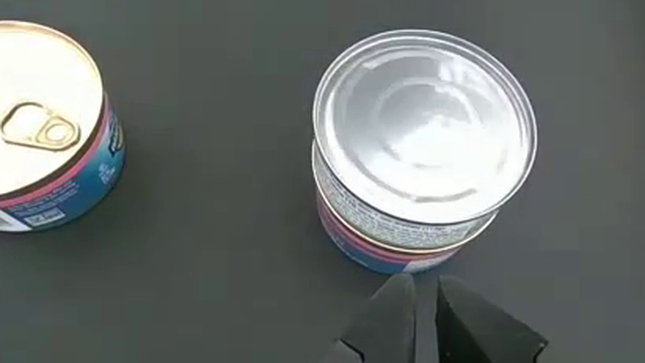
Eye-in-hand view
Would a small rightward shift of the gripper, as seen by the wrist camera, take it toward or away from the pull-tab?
away from
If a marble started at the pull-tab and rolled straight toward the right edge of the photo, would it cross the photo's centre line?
yes
